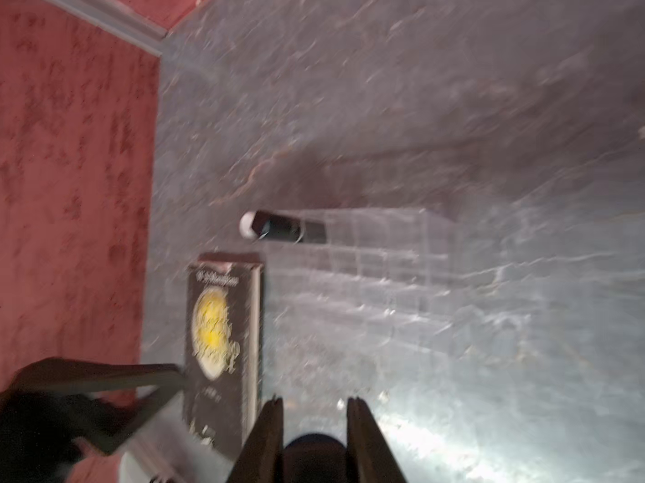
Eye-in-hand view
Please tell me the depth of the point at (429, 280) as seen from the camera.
9.8 inches
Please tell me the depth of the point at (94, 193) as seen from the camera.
21.9 inches
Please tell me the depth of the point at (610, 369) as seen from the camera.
7.2 inches
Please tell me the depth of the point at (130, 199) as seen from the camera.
23.9 inches
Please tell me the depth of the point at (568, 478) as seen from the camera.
7.5 inches
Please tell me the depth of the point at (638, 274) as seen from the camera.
7.0 inches
